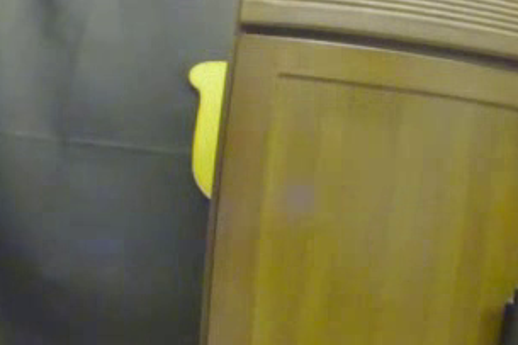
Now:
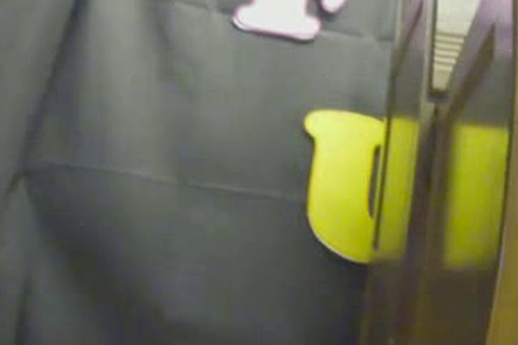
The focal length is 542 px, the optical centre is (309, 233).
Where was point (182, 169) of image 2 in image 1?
[61, 129]
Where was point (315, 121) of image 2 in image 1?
[199, 73]
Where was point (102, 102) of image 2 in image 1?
out of view
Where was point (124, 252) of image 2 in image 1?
[5, 215]
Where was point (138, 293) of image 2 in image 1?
[19, 256]
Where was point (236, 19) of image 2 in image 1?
out of view
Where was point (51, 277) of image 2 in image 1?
out of view
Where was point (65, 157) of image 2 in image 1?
out of view
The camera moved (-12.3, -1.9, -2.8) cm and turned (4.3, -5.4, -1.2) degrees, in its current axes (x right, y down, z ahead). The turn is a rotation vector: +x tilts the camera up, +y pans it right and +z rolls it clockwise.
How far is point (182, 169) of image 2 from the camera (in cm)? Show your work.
Match in image 1: (61, 129)
Lens distortion: too large to triangulate
Depth by eye ~ 95.7 cm
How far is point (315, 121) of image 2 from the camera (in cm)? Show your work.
Match in image 1: (199, 73)
Lens distortion: too large to triangulate
Depth by eye ~ 100.5 cm
